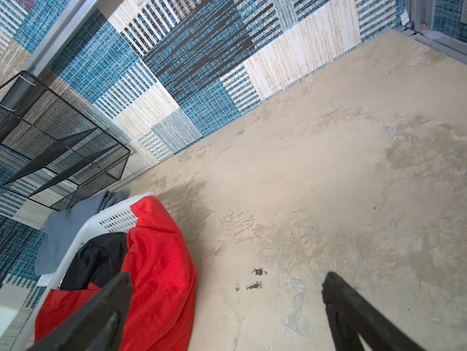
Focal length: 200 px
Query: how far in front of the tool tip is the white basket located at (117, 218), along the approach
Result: About 27.6 cm
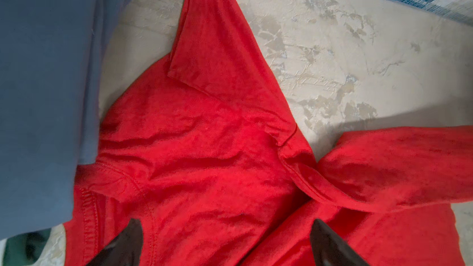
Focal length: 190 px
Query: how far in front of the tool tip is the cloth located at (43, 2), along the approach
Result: About 8.4 cm
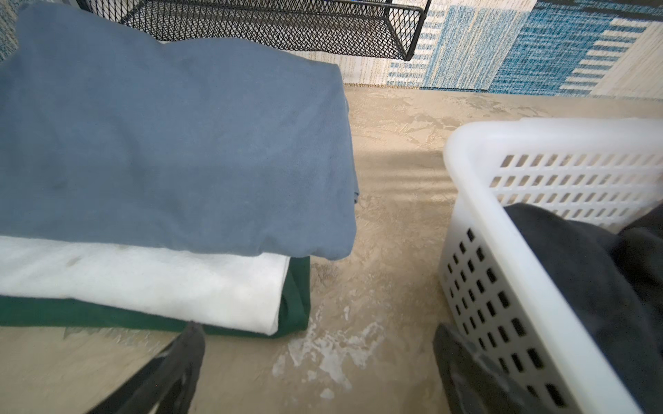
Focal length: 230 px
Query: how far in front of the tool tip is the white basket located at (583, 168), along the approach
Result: About 8.2 cm
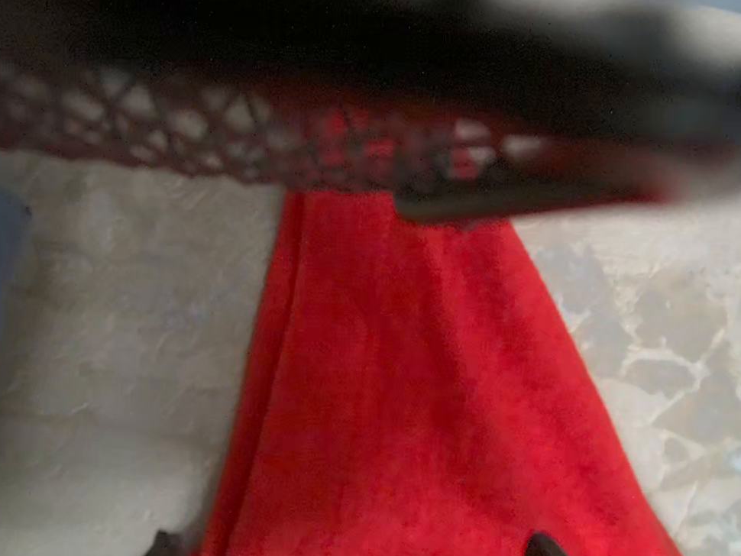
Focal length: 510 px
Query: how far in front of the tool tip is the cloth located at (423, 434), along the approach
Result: About 3.2 cm
